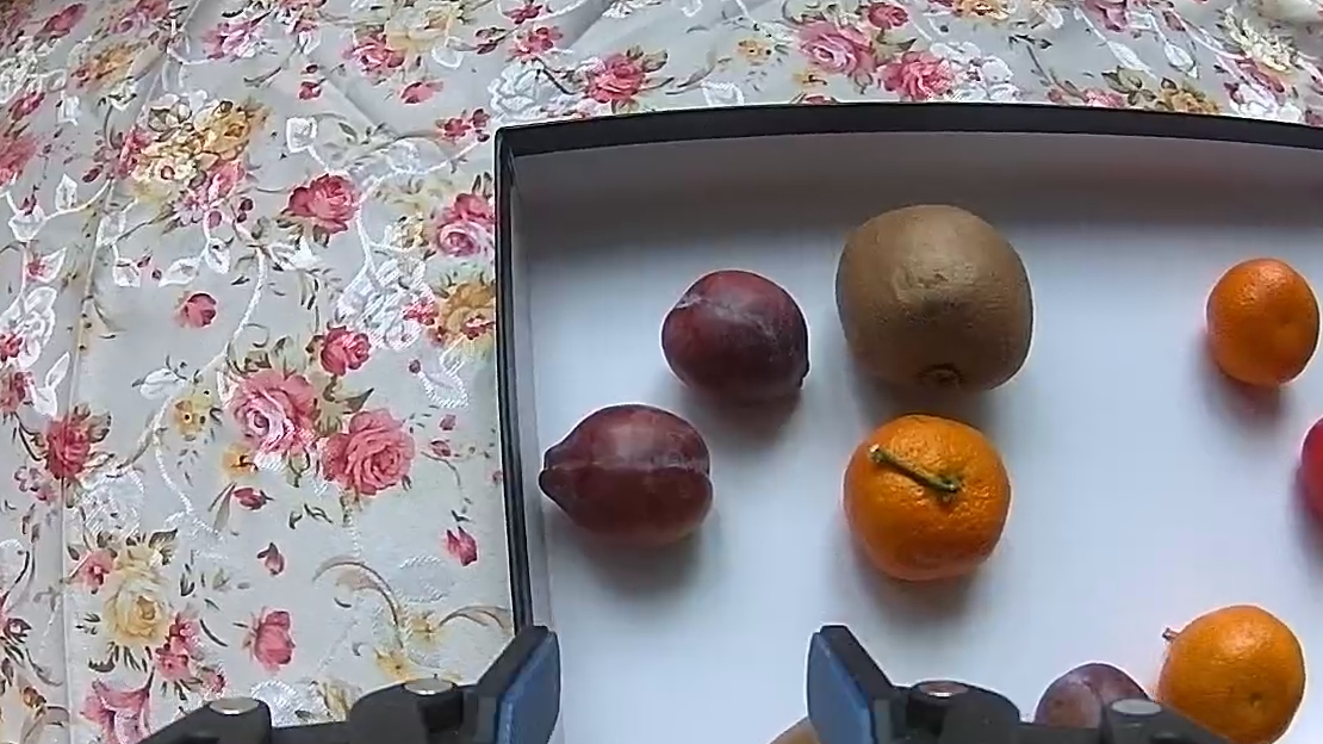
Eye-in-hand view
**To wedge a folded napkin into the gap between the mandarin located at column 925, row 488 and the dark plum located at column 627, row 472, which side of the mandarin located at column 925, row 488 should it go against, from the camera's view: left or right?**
left

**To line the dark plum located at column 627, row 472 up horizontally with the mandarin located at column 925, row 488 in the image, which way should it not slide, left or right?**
left

